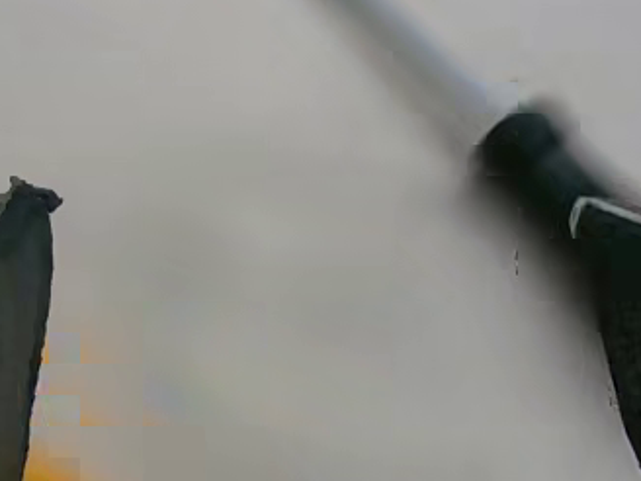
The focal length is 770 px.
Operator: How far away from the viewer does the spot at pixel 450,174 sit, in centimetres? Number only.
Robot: 19.0
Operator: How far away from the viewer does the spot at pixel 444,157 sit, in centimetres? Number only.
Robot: 19.2
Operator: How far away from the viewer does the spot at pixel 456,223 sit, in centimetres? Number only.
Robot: 18.3
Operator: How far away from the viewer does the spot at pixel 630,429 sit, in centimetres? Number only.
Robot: 8.8
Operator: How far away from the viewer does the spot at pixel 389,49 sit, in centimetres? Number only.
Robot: 21.1
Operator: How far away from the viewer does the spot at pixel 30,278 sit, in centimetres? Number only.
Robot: 8.7
